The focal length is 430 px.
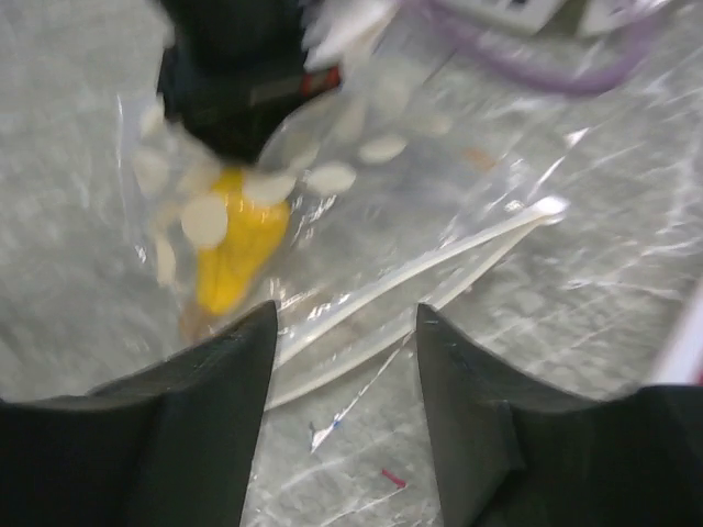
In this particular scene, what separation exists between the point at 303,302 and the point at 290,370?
0.046 meters

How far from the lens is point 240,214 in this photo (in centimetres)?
25.0

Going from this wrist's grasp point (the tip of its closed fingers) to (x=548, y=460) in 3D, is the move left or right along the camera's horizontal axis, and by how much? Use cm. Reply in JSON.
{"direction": "right", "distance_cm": 2.8}

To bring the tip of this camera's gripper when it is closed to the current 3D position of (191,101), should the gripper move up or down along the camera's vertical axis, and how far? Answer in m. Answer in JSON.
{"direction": "up", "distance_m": 0.099}

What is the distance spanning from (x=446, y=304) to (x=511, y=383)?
216 mm

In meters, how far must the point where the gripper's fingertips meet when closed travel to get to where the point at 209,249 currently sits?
0.135

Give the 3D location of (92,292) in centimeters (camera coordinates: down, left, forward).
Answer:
(2.1, 18.3, 29.3)

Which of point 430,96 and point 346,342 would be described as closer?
point 346,342

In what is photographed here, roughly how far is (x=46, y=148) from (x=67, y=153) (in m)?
0.017

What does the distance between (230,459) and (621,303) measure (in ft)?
0.949

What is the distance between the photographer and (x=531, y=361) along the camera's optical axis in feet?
0.924

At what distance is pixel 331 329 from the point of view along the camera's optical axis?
0.287 metres

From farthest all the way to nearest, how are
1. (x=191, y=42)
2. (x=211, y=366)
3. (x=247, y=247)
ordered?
(x=247, y=247), (x=191, y=42), (x=211, y=366)

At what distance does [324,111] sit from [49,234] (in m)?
0.223

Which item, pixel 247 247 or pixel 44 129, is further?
pixel 44 129

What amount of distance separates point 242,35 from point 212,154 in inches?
2.93

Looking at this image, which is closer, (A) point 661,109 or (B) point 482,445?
(B) point 482,445

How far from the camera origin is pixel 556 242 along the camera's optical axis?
1.025 ft

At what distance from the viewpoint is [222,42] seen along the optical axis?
0.677 feet

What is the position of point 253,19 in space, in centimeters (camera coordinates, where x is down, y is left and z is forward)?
(-11.4, 5.1, 20.2)

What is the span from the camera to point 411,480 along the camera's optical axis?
255mm

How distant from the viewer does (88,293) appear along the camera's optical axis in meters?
0.292

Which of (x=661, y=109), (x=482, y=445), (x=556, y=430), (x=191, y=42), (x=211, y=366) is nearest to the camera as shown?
(x=556, y=430)

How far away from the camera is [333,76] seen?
223mm

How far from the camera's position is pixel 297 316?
0.950 feet

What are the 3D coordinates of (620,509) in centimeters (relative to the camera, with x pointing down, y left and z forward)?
(2.3, -2.4, 3.9)

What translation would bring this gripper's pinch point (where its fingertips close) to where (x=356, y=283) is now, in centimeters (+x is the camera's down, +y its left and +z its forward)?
(-0.3, -0.3, 14.9)
